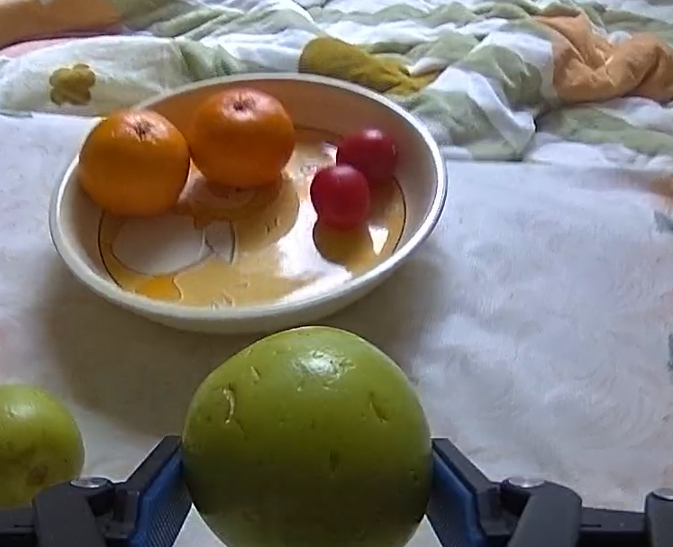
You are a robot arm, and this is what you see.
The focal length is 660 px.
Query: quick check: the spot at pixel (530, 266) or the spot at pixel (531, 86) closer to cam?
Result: the spot at pixel (530, 266)
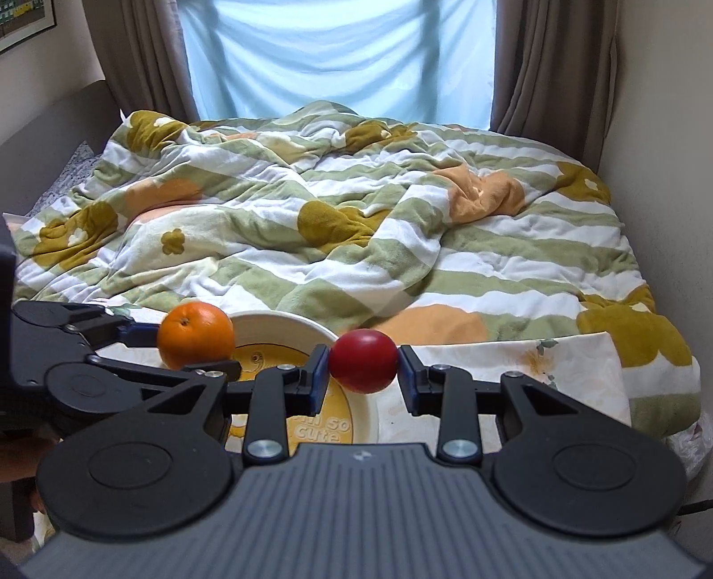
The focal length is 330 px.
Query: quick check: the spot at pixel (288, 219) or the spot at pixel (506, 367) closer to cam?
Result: the spot at pixel (506, 367)
